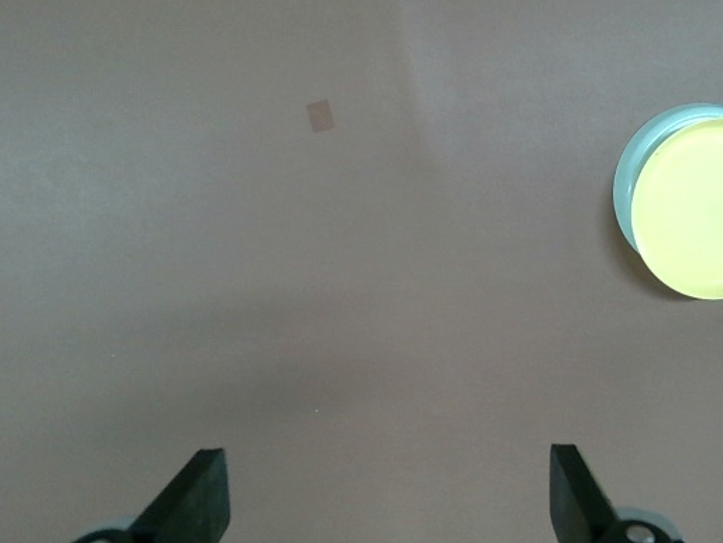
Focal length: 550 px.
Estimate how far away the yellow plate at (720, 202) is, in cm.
56.2
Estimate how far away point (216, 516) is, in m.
0.143
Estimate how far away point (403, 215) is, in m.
0.578
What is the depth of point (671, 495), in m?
0.622
